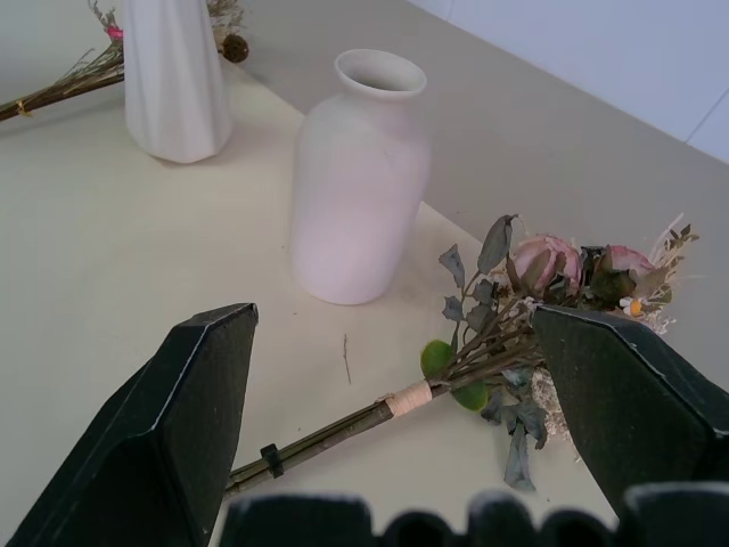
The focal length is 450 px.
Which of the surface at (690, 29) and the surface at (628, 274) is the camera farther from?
The surface at (690, 29).
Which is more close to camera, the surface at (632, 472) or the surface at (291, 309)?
The surface at (632, 472).
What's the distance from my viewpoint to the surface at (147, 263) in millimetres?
About 294 millimetres.
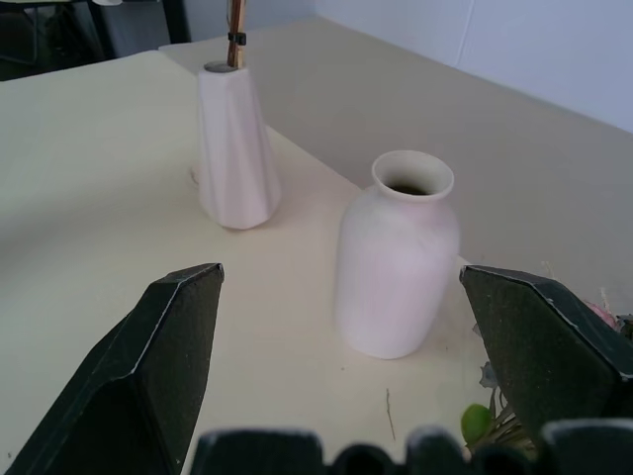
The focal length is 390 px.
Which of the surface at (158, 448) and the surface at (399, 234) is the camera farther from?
The surface at (399, 234).
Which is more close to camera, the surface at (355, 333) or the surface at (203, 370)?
The surface at (203, 370).
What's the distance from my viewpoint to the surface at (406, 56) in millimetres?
About 784 millimetres.
